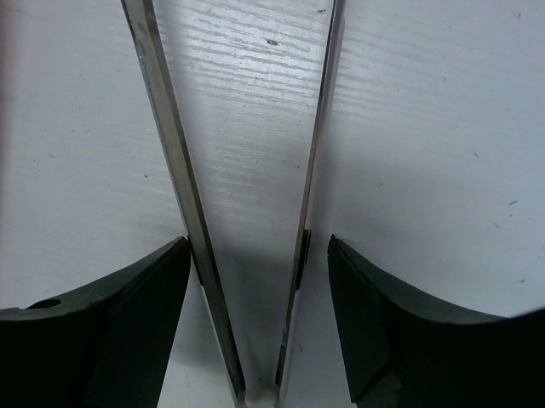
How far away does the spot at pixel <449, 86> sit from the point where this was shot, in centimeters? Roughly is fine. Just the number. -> 13
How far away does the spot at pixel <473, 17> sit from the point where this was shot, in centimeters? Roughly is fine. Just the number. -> 13
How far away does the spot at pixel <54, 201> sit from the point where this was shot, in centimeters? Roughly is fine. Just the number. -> 15
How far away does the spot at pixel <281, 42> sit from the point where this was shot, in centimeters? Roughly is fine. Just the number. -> 13
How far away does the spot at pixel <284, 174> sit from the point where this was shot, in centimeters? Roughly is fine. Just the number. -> 14
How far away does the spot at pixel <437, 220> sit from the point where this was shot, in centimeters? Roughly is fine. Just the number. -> 14
